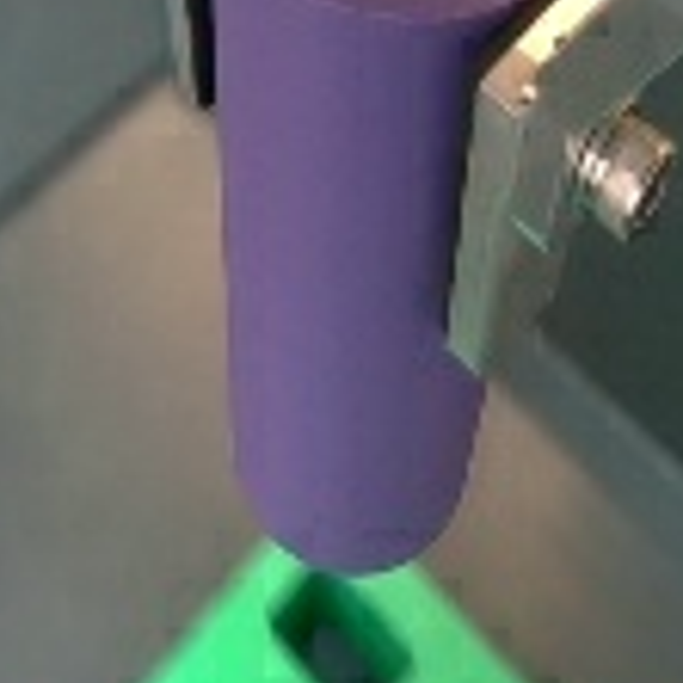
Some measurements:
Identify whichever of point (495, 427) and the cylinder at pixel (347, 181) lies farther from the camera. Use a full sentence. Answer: Seen from the camera, of point (495, 427) and the cylinder at pixel (347, 181) the further one is point (495, 427).
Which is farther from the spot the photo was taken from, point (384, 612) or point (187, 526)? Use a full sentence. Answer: Comparing point (187, 526) and point (384, 612), the more distant object is point (187, 526).
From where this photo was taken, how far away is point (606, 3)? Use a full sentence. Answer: The depth of point (606, 3) is 11.3 cm.
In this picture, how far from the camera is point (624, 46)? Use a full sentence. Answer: Seen from the camera, point (624, 46) lies at a depth of 11.1 cm.
